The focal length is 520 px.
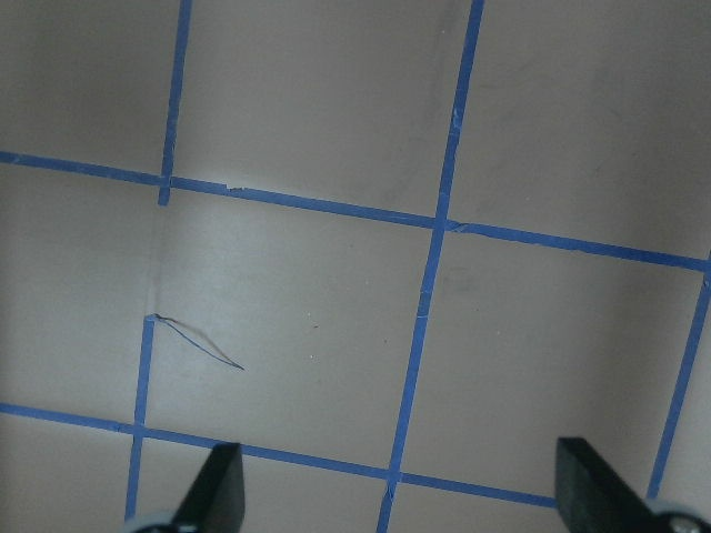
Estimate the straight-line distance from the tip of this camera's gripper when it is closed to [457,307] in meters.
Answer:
0.313

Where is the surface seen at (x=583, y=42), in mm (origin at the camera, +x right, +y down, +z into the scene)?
(187, -186, 427)

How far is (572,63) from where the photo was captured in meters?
0.430

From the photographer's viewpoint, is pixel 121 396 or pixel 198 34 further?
pixel 121 396

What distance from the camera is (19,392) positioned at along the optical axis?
496 mm

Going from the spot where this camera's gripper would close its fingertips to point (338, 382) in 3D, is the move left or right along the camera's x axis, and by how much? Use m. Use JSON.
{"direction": "left", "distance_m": 0.030}

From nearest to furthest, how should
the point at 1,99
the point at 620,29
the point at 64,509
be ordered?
the point at 620,29 → the point at 1,99 → the point at 64,509

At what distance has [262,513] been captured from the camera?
500mm

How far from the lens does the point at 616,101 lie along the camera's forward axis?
43.2cm

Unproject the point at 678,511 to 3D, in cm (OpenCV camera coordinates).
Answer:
(29.7, 22.7, 47.5)

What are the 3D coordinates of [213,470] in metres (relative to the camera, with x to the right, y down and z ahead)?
(-0.036, 0.050, 0.128)

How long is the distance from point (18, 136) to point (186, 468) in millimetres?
343

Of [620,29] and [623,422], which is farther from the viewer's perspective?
[623,422]

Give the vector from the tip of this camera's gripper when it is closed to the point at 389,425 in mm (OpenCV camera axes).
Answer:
(18, 91, 321)

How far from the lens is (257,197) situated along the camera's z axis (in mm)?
458

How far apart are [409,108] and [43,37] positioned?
326mm

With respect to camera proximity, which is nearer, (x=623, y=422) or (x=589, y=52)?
(x=589, y=52)

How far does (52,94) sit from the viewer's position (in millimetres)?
456

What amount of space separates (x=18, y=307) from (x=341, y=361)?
0.308 m

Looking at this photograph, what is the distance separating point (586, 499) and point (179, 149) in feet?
1.393

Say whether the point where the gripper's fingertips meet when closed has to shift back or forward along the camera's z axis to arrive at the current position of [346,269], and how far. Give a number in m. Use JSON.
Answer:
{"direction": "forward", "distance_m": 0.303}

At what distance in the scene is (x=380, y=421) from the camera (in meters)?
0.481

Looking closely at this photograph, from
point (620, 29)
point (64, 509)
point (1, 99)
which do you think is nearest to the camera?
point (620, 29)

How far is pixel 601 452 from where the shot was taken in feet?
1.556

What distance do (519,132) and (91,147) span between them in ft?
1.231

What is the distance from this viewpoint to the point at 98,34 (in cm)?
44.6

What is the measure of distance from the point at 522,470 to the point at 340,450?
17.1 centimetres
